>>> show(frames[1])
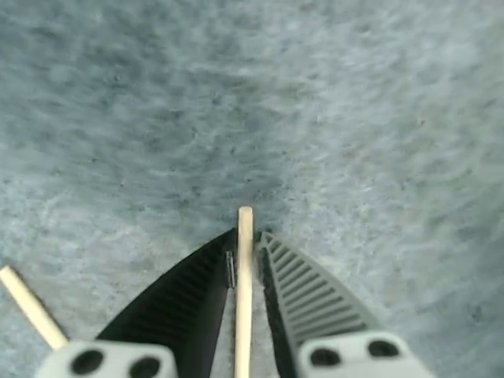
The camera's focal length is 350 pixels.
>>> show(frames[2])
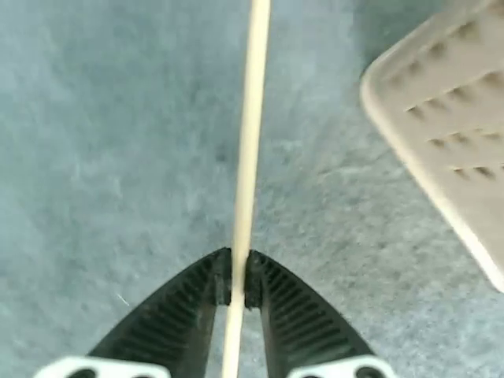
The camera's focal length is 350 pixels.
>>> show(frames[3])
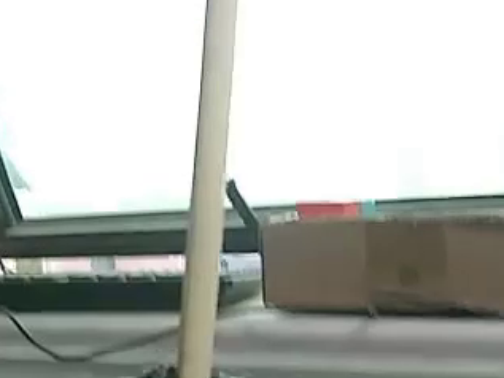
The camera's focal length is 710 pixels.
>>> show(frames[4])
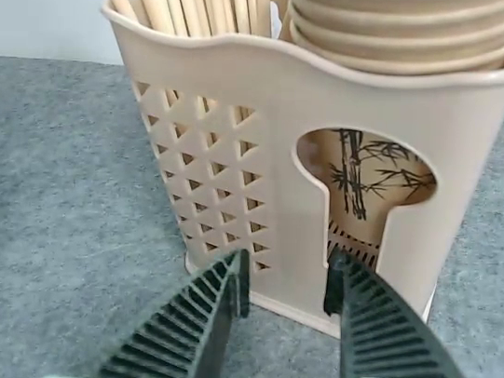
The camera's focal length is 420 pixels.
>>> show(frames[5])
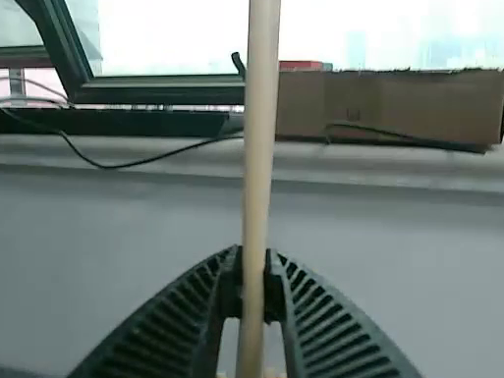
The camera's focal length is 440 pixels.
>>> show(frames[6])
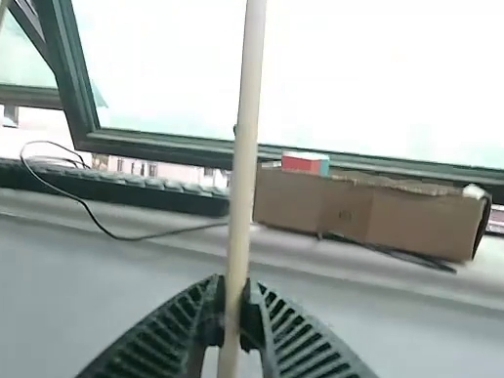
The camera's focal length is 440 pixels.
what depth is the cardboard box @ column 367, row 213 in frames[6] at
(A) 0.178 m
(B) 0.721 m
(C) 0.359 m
(C) 0.359 m
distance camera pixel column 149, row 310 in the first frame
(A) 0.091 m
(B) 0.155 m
(A) 0.091 m
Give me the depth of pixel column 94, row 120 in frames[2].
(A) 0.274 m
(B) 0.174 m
(B) 0.174 m
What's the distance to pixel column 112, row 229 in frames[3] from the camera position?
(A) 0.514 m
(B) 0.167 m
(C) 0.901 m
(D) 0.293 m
(C) 0.901 m
